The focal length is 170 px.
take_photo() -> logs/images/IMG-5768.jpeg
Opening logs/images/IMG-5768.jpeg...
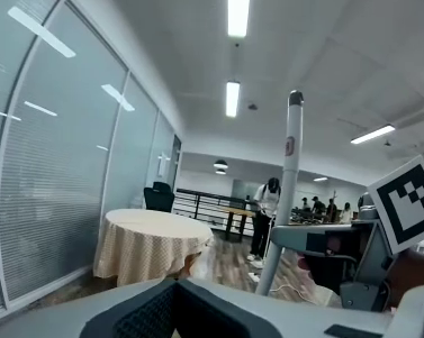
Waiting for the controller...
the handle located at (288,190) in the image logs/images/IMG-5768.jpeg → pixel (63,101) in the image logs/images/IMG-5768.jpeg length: 1.49 m
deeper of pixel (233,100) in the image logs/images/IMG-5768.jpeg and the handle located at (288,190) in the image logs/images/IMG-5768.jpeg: pixel (233,100) in the image logs/images/IMG-5768.jpeg
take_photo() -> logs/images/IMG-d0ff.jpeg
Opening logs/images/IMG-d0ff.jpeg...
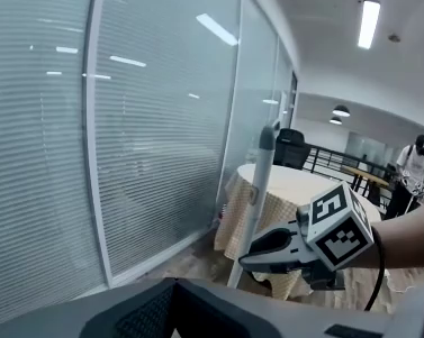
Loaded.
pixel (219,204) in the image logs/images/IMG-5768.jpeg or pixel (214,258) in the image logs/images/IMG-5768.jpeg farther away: pixel (219,204) in the image logs/images/IMG-5768.jpeg
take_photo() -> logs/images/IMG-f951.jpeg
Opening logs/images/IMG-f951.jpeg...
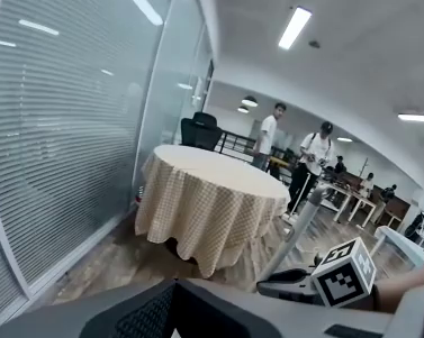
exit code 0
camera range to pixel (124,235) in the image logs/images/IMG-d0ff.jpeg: 0.81 m
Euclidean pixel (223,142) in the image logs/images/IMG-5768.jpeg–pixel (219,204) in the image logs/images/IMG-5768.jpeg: 1.74 m
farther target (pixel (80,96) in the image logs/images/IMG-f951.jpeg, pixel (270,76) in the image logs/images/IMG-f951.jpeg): pixel (270,76) in the image logs/images/IMG-f951.jpeg
